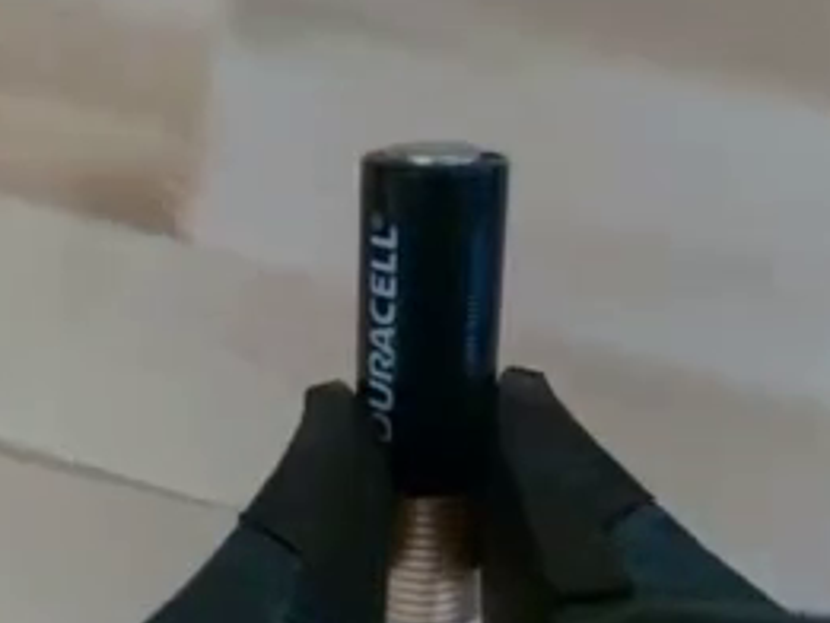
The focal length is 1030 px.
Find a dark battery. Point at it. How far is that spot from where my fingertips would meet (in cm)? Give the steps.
Where the fingertips would meet: pixel (372, 441), depth ≈ 10.9 cm
Dark battery: pixel (430, 179), depth ≈ 8.8 cm
Forward = object depth - fingertip depth = 8.8 - 10.9 = -2.1 cm
Right of the fingertips ≈ 0.3 cm
Down from the fingertips ≈ -2.6 cm
Total distance = √(forward² + right² + down²) = √((-2.1)² + 0.3² + (-2.6)²) = 3.4 cm
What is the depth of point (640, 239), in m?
0.17
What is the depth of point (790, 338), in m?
0.16
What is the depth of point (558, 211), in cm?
16.7
